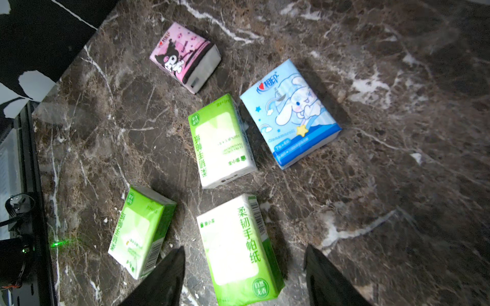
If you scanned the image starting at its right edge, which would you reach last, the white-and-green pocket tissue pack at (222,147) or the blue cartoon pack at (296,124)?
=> the white-and-green pocket tissue pack
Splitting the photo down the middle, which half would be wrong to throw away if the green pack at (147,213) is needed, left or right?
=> left
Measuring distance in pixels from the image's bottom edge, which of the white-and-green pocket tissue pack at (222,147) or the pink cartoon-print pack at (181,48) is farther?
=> the pink cartoon-print pack
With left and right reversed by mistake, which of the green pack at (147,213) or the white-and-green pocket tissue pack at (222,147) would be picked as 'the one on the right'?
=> the green pack
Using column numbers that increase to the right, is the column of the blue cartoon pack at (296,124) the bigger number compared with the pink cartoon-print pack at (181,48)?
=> yes
